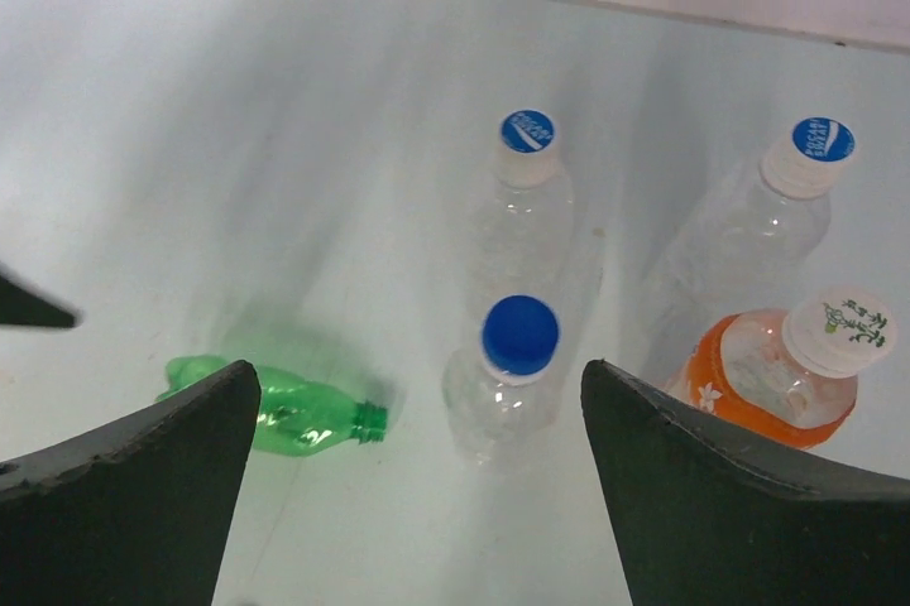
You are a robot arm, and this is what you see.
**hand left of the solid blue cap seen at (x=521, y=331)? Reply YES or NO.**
YES.

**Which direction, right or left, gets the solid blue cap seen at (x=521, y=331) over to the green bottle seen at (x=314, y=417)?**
left

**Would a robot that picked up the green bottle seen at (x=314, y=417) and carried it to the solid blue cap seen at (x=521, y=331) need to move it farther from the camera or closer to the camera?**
closer

